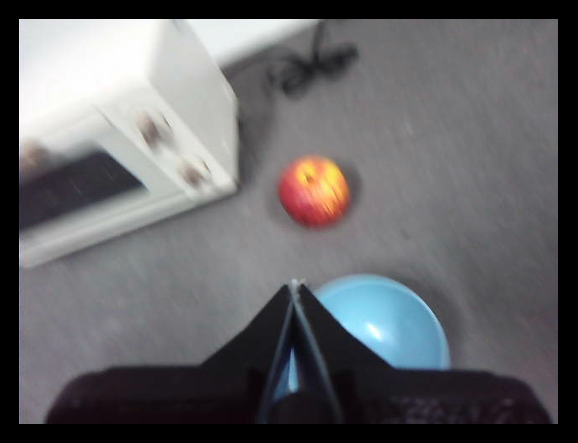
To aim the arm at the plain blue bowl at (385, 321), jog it 3.1 in to the right and 5.1 in down.
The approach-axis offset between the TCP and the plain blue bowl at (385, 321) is 6.3 in.
